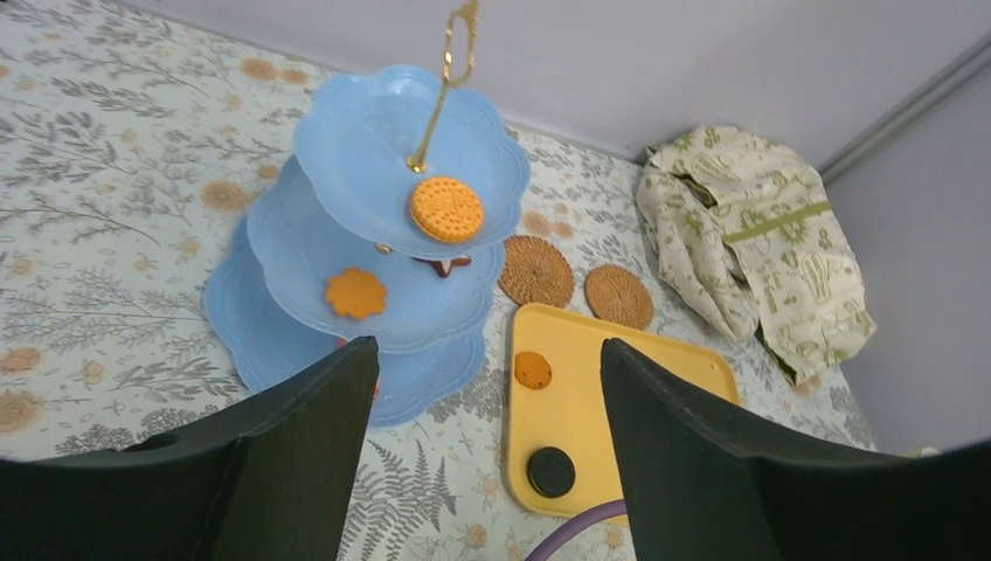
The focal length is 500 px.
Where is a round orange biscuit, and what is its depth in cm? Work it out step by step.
Location: (447, 208)
Opposite edges: (410, 209), (483, 209)
Size in the image = 483 - 410 = 73 px
True size ≈ 4.7 cm
Distance from the camera = focal length · true size / size in the image = 500 · 4.7 / 73 = 32.2 cm
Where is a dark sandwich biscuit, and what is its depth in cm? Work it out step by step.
Location: (551, 471)
Opposite edges: (551, 447), (551, 498)
Size in the image = 498 - 447 = 51 px
True size ≈ 4.5 cm
Distance from the camera = focal length · true size / size in the image = 500 · 4.5 / 51 = 44.1 cm
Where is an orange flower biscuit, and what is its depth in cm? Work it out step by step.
Location: (355, 292)
Opposite edges: (326, 293), (387, 293)
Size in the image = 387 - 326 = 61 px
True size ≈ 4.3 cm
Distance from the camera = focal length · true size / size in the image = 500 · 4.3 / 61 = 35.2 cm
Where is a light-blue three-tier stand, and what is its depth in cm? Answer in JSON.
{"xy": [351, 140], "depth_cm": 32.8}
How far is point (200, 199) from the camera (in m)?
0.485
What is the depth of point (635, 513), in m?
0.119
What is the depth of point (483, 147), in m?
0.362
